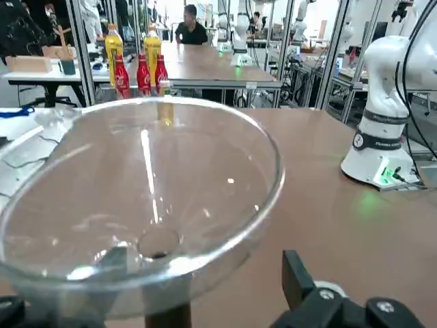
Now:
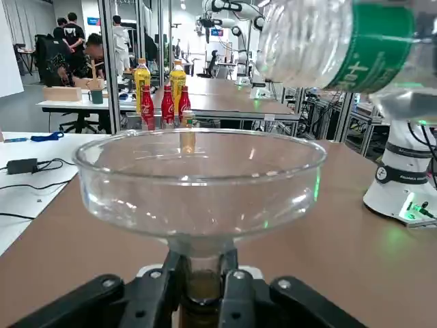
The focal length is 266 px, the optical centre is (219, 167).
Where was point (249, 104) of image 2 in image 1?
[230, 72]
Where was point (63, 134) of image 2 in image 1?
[33, 109]
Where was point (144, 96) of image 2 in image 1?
[117, 66]
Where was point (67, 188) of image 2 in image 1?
[43, 166]
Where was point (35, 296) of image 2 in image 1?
hidden
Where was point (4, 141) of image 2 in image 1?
out of view
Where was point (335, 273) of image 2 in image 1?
[312, 238]
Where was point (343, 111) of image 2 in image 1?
[324, 77]
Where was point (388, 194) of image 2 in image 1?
[364, 160]
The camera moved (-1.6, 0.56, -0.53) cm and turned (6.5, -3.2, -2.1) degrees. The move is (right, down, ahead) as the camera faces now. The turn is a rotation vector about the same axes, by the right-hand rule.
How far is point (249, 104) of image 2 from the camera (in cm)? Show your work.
Same point in image 1: (230, 72)
Lens distortion: small
Without the rotation = (230, 72) rotated by (-6.5, 3.2, 2.1) degrees = (247, 105)
Shift in x = 247 - 249 = -2 px, too small to triangulate
Depth: about 229.1 cm
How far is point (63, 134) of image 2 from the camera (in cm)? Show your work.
Same point in image 1: (33, 109)
Lens distortion: small
Without the rotation = (33, 109) rotated by (-6.5, 3.2, 2.1) degrees = (59, 135)
Shift in x = 59 - 63 = -4 px, too small to triangulate
Depth: about 127.4 cm
